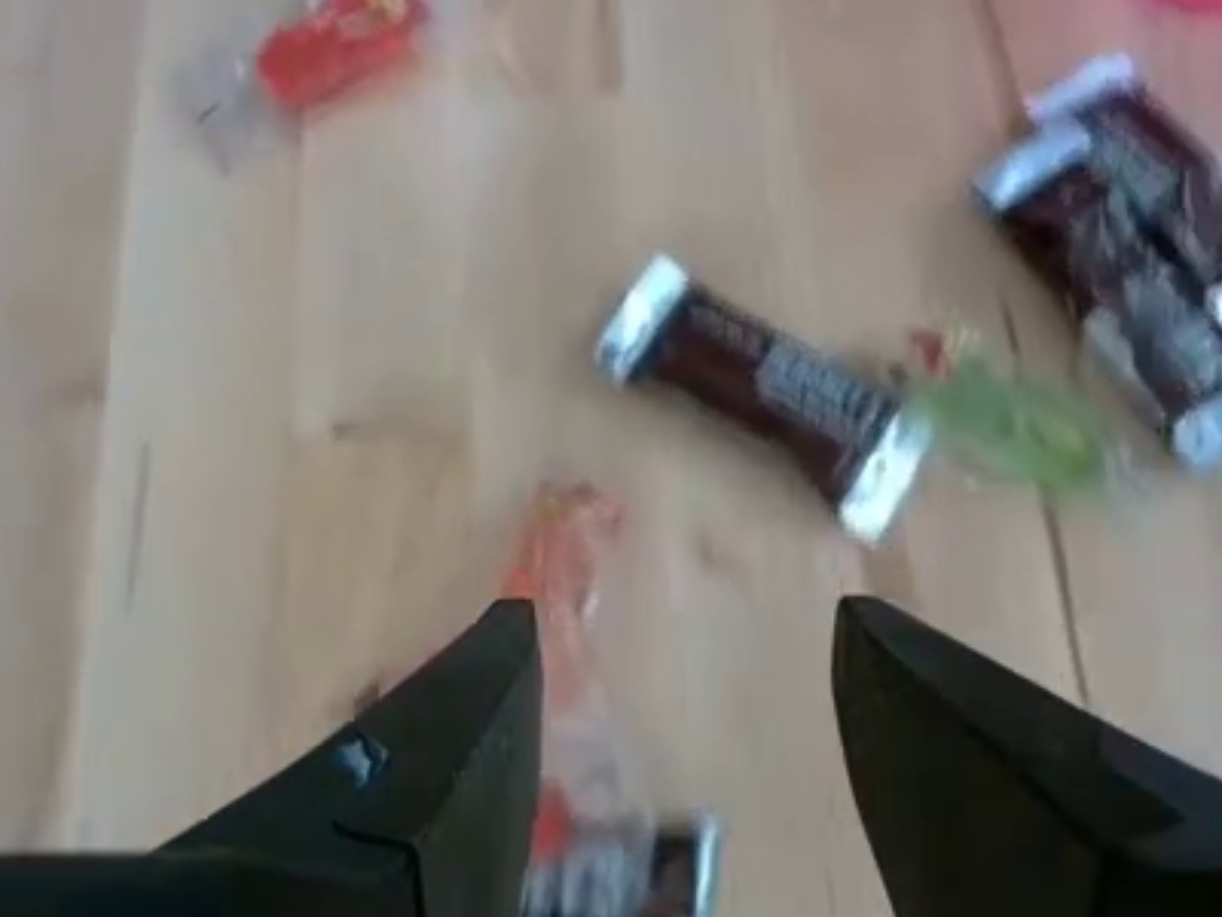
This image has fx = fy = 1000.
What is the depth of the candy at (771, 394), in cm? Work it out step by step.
Real span ≈ 8.0 cm
Edge pixels: (623, 298), (910, 485)
Span in the image = √((910 - 623)² + (485 - 298)²) = 343 px
Distance from the camera = focal length × real span / span in the image = 1000 × 8.0 / 343 = 23.3 cm
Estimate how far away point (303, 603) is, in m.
0.225
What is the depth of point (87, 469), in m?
0.236
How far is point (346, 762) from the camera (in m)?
0.068
